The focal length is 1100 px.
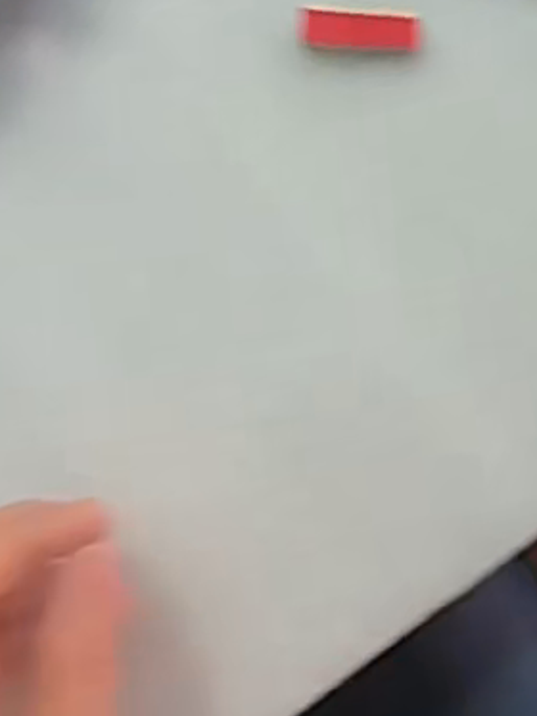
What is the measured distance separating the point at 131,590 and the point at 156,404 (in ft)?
0.17

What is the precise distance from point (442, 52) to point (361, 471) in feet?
0.43

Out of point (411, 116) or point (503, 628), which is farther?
point (503, 628)

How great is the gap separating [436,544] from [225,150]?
0.13 metres

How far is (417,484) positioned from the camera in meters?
0.31

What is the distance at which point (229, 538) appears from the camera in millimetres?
314

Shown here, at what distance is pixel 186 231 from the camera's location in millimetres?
332

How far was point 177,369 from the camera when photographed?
32.5cm

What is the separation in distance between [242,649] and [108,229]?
0.13m

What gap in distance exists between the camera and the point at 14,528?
0.27m

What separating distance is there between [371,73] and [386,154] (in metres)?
0.03

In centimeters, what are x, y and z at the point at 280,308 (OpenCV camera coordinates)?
(0.4, -1.5, 32.8)

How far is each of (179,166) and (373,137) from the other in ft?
0.20

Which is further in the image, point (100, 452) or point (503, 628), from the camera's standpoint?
point (503, 628)

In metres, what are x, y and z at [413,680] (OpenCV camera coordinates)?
(0.059, 0.129, 0.458)

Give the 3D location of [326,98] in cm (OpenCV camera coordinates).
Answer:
(1.8, -8.1, 33.6)

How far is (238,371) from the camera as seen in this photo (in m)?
0.33

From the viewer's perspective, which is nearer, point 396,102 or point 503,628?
point 396,102

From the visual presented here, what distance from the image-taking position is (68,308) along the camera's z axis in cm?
32.9

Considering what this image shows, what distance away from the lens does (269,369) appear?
1.065ft

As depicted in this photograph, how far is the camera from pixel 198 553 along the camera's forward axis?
12.30 inches
